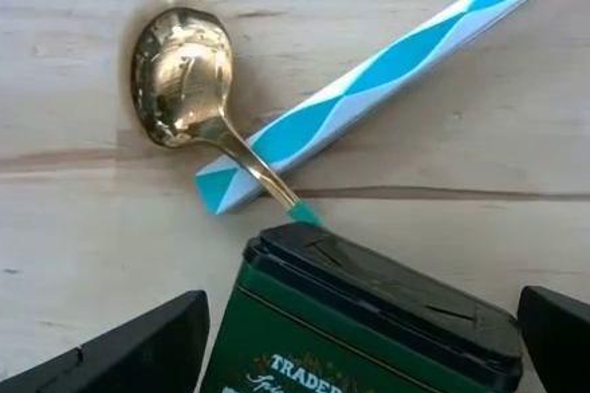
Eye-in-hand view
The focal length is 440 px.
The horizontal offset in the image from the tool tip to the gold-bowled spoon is 0.055 m left.
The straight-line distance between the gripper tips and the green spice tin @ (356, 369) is 0.030 m.
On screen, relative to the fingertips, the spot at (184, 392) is lower.
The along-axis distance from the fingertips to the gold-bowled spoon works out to 0.040 m.
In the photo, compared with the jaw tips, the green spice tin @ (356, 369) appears lower.
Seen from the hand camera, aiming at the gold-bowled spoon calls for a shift up.
